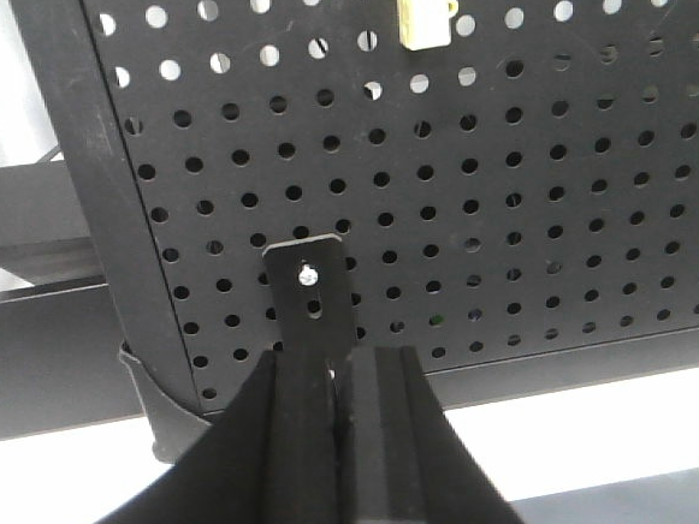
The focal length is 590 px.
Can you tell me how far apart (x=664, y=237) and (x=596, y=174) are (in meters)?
0.042

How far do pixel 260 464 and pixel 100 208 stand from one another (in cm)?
14.9

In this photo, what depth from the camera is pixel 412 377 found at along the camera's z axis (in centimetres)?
10.0

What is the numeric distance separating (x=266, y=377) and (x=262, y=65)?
4.67 inches

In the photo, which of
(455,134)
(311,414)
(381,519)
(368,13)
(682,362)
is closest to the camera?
(381,519)

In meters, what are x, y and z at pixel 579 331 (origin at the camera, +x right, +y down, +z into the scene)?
(0.094, 0.028, 0.247)

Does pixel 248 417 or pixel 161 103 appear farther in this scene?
pixel 161 103

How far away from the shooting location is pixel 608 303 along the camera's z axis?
24.2 centimetres

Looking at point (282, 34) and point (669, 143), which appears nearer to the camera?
point (282, 34)

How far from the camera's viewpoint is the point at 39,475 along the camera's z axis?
26.2 centimetres

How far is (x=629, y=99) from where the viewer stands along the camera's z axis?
203mm

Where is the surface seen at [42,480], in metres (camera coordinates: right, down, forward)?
(-0.133, 0.094, 0.260)

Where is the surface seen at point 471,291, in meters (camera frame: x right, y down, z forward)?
(0.047, 0.011, 0.232)

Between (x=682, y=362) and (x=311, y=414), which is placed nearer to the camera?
(x=311, y=414)

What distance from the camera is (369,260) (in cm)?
22.1

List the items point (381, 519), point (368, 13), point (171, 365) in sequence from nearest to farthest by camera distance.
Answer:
1. point (381, 519)
2. point (368, 13)
3. point (171, 365)

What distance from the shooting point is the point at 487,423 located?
0.257 meters

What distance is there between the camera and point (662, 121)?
0.208 metres

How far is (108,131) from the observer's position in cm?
18.9

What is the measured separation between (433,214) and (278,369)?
0.128 meters

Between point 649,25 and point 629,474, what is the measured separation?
17.8 centimetres

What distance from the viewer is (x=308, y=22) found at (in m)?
0.181

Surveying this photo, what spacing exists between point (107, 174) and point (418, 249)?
0.112 metres
